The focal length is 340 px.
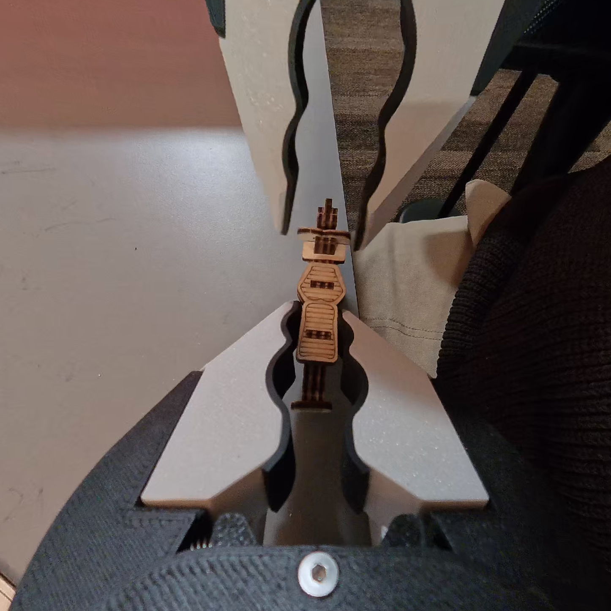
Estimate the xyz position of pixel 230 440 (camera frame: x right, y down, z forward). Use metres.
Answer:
(-0.016, 0.031, 0.074)

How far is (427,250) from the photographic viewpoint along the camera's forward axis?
0.951 ft

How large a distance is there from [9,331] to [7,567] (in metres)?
0.098

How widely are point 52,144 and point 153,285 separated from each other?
109 millimetres

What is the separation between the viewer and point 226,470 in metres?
0.067

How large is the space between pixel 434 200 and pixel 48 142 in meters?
1.089

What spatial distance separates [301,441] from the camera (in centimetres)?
14.7

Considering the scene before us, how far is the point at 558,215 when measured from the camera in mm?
192

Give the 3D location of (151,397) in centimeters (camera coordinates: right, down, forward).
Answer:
(-6.9, 4.3, 15.4)

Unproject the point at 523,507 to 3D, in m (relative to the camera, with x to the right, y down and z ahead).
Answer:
(0.041, 0.038, 0.057)

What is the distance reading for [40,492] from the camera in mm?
137

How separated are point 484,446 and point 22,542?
0.564 ft

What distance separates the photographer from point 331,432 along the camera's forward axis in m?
0.149

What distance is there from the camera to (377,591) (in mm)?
43

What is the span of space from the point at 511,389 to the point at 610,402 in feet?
0.156

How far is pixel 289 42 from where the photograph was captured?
0.103 m

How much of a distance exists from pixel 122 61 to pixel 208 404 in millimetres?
254

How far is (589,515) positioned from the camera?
12.4 centimetres
